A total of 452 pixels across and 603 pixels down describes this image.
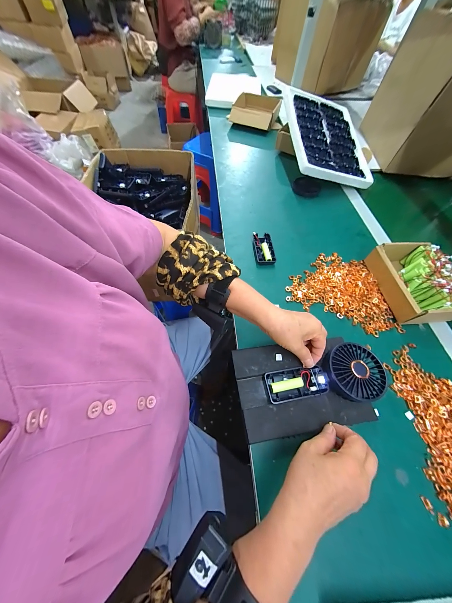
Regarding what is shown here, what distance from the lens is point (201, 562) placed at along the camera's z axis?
18.8 cm

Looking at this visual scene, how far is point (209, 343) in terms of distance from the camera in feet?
2.045

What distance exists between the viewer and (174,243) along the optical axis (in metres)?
0.285

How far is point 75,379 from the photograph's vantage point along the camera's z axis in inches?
6.27

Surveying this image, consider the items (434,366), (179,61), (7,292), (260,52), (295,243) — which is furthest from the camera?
(179,61)

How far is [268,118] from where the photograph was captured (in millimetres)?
765

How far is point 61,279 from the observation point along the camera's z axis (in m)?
0.160

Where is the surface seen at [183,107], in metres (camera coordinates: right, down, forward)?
(-0.446, -2.027, 2.056)

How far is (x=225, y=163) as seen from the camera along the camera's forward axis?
668 mm

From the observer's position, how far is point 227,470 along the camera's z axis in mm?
481

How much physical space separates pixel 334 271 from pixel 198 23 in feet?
6.453

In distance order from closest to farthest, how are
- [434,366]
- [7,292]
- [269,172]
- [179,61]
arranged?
[7,292] → [434,366] → [269,172] → [179,61]

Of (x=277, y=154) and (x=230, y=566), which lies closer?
(x=230, y=566)

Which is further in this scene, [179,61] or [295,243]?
[179,61]

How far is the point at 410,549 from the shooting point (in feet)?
0.803

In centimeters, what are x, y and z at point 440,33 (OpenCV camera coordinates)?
(55.5, -69.6, 51.0)

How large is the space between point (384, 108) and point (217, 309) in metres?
0.947

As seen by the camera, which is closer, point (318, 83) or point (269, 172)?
point (269, 172)

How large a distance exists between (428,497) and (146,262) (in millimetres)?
512

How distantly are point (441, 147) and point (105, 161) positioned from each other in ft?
3.132

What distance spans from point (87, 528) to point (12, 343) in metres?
0.141

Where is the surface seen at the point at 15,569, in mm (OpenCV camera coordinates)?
(-120, 153, 112)

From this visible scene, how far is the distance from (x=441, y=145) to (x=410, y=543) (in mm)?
910
